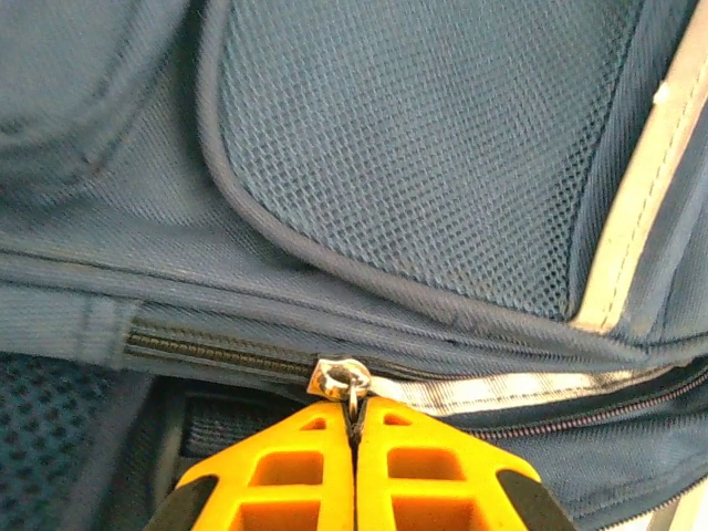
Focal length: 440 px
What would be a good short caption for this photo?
Gripper pulling a bag's zipper
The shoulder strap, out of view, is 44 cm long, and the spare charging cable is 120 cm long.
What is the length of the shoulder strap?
44 cm
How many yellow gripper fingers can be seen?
There are two yellow gripper fingers.
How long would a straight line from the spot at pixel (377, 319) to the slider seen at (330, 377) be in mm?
15
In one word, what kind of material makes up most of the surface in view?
Fabric
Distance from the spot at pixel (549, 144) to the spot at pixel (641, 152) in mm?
23
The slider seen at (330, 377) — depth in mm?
89
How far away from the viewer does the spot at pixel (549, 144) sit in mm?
102
